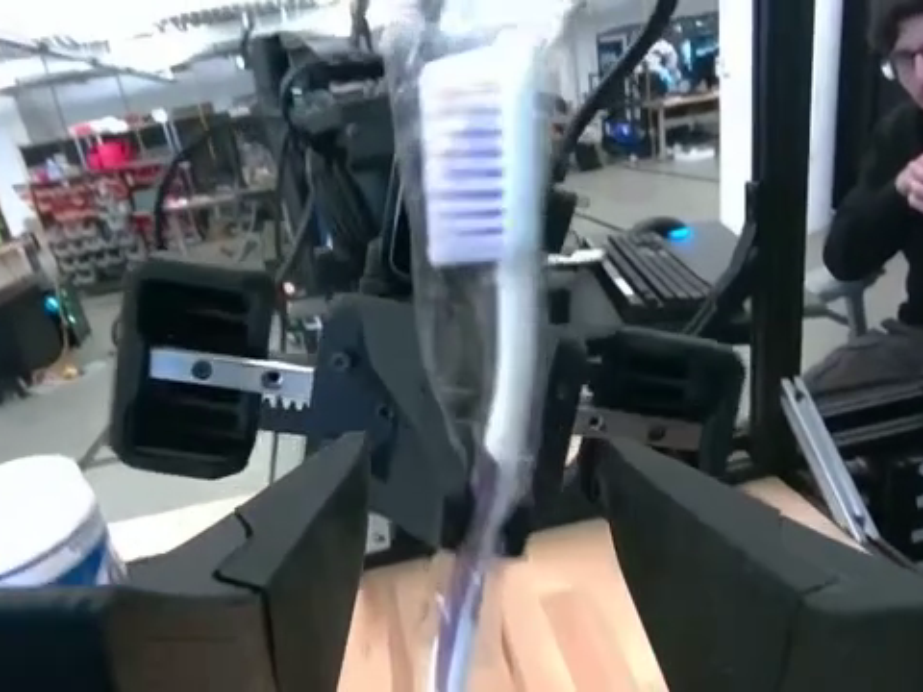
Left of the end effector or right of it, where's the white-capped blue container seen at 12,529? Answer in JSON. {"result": "left"}
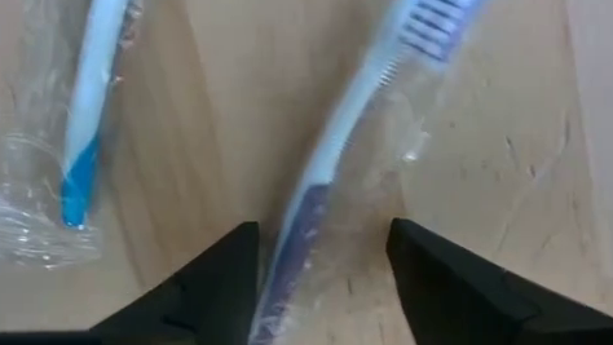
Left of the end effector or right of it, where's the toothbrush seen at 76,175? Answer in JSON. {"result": "left"}
